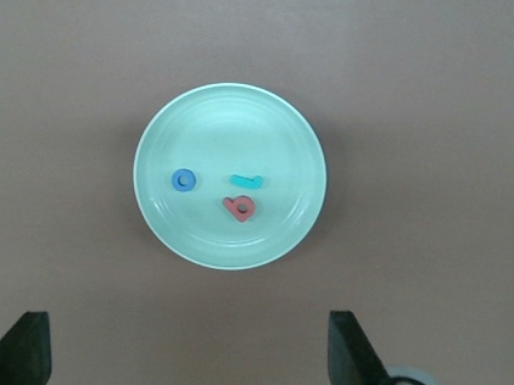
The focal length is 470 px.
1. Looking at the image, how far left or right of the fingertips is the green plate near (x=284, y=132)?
Right 7.6 cm
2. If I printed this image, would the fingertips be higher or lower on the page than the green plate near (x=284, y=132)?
Lower
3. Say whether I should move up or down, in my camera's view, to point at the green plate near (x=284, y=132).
Up
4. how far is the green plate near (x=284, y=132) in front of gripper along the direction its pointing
Approximately 33.2 cm
